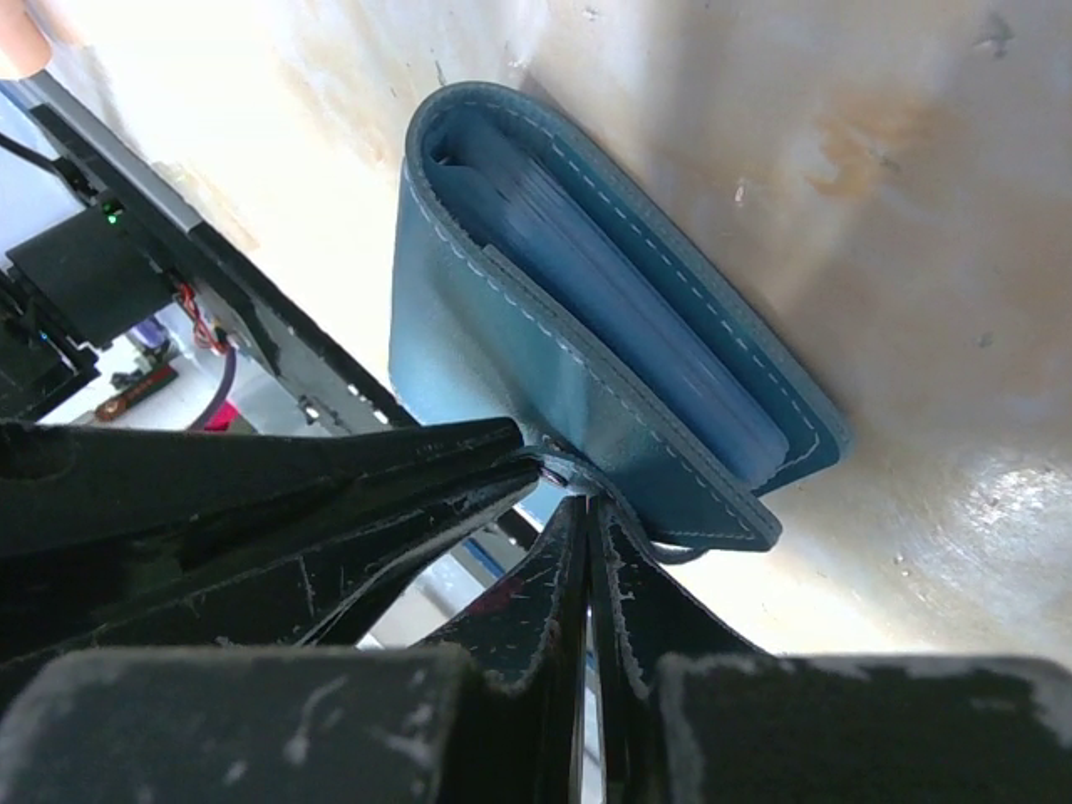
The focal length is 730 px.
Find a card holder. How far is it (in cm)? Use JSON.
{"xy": [501, 352], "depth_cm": 12.1}
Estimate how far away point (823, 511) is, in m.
0.119
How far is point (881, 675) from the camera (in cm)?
3.3
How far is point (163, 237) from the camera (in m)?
0.376
